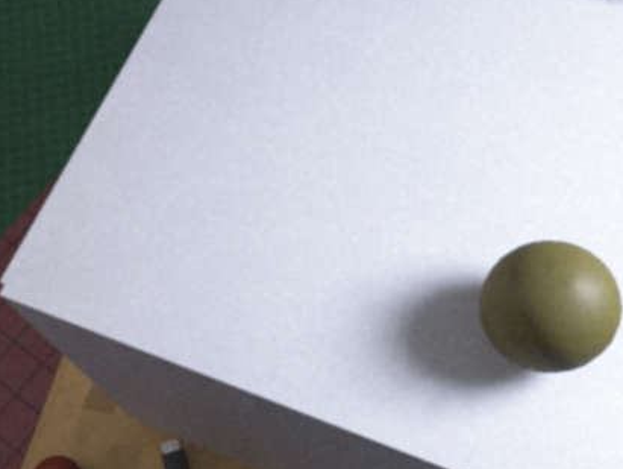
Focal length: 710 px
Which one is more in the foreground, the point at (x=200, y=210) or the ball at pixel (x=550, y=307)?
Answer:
ball at pixel (x=550, y=307)
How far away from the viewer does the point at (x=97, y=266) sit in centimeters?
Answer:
35.1
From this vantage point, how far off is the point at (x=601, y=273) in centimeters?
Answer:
29.5
